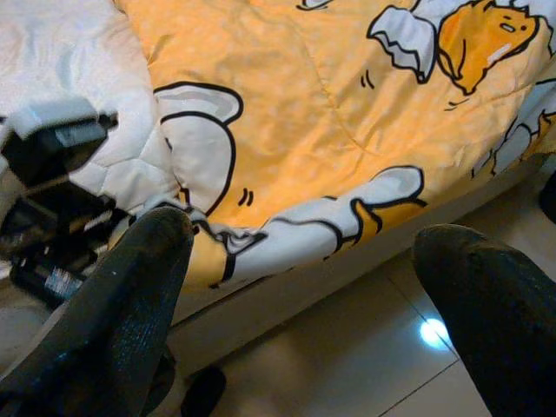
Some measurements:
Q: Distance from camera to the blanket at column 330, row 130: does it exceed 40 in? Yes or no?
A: No.
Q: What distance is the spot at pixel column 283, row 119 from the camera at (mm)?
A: 413 mm.
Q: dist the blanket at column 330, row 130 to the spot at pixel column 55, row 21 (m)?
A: 0.463 m.
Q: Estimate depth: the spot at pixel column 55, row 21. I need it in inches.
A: 21.1 in.
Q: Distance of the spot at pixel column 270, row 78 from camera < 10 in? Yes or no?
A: No.
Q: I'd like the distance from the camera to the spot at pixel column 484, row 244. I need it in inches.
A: 3.0 in.
